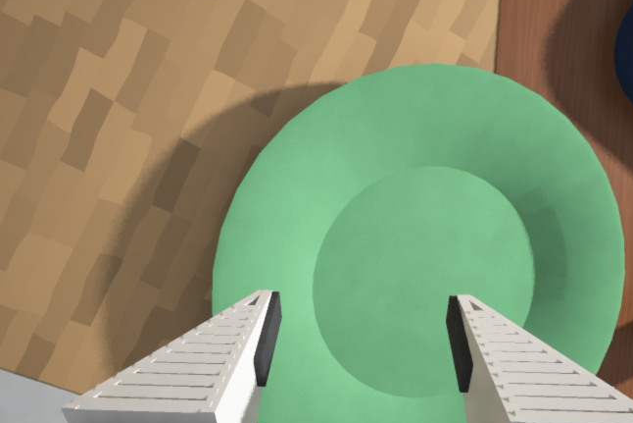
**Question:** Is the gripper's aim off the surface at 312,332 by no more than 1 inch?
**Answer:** no

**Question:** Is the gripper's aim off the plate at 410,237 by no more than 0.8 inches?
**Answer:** no

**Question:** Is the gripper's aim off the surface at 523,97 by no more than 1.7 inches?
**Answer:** no

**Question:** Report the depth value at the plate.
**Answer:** 8.2 inches.

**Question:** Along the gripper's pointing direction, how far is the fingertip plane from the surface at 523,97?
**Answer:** Approx. 4.2 inches.

